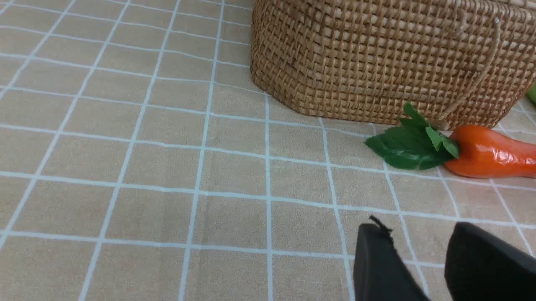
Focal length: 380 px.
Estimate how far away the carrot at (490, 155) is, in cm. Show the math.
Actual size ≈ 4.0 cm
Opposite edges: (489, 178), (492, 130)
Size in the image = √((492 − 489)² + (178 − 130)²) = 48 px
Distance from the camera = focal length × actual size / size in the image = 380 × 4.0 / 48 = 31.7 cm
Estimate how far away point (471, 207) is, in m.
0.304
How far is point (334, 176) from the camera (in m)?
0.295
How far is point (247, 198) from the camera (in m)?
0.260
